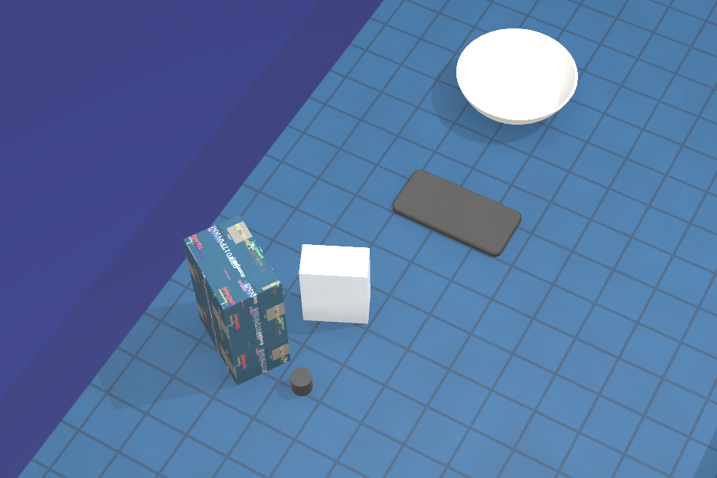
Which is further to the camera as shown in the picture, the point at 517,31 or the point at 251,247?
the point at 517,31

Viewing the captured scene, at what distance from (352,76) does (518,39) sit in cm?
21.2

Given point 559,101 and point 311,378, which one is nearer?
point 311,378

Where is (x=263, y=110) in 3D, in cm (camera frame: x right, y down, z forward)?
(-17.4, -23.5, 250.3)

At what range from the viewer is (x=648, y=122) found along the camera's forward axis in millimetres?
1675

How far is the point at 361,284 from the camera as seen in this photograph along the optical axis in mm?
1452

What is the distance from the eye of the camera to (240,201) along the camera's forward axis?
161.7 cm

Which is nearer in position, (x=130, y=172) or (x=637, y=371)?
(x=637, y=371)

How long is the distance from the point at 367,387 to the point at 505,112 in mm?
414

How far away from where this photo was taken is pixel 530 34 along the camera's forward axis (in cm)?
170.3

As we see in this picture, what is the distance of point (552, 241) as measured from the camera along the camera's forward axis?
1.58m

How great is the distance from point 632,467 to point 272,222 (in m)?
0.50

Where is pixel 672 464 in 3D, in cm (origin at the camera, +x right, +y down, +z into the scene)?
(32.5, 23.3, 141.8)

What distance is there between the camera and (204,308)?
1464mm

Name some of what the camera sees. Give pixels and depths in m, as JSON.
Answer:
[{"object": "bowl", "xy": [517, 75], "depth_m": 1.715}]

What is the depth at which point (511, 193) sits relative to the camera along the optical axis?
161.7 cm

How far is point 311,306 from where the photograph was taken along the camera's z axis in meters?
1.50

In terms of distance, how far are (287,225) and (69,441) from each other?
0.35 meters
